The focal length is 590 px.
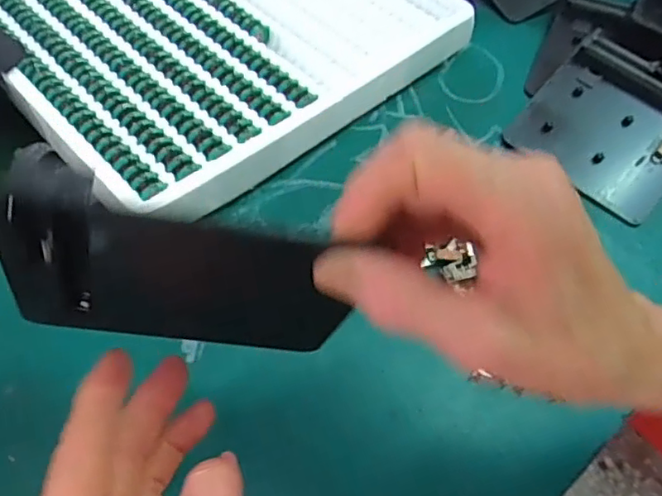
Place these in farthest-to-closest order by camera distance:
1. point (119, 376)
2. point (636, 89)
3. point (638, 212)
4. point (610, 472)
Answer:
point (610, 472), point (636, 89), point (638, 212), point (119, 376)

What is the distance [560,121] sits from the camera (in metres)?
0.446

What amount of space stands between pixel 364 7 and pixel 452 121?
0.126m

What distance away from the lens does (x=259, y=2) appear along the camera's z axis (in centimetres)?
46.5

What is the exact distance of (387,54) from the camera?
1.476 ft

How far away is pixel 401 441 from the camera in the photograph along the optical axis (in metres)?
0.320

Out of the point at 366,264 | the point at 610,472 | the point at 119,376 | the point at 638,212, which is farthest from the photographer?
the point at 610,472

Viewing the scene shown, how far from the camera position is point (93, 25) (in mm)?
421

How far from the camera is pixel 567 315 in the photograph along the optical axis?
0.182 metres

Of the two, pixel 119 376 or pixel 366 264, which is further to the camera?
pixel 119 376

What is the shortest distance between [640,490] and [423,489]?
3.288 ft

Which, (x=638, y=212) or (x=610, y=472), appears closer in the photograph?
(x=638, y=212)

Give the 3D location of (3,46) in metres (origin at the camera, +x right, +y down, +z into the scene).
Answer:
(-0.224, -0.138, 0.378)

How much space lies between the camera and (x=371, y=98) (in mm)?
418

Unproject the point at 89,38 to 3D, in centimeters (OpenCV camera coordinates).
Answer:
(-17.9, -15.5, 41.3)

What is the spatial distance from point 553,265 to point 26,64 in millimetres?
372

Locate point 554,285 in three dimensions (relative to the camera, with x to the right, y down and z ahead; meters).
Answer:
(0.065, 0.011, 0.177)

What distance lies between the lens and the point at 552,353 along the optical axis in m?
0.186

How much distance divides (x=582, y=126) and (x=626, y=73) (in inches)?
2.40

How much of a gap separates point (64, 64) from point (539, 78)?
0.362 metres

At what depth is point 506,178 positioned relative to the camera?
170 millimetres

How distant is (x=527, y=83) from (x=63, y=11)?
0.370 m
